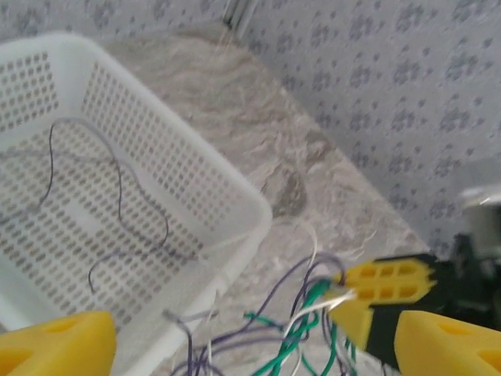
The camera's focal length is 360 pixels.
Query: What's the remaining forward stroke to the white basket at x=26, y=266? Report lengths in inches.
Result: about 9.3 in
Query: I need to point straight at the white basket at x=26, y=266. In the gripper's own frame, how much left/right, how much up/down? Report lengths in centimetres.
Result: 24.0 cm to the left and 15.8 cm down
